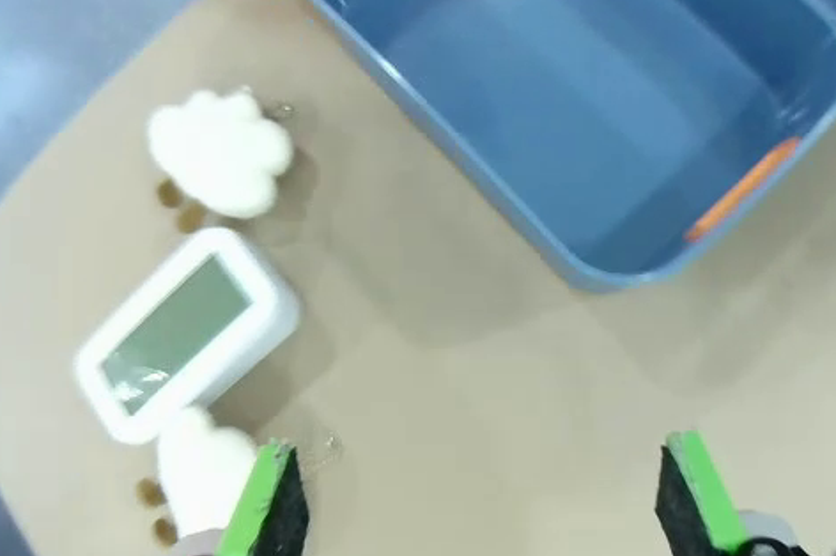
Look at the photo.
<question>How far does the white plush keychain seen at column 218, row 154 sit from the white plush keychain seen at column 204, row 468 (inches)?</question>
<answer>7.4</answer>
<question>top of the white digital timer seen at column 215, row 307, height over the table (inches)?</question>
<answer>1.8</answer>
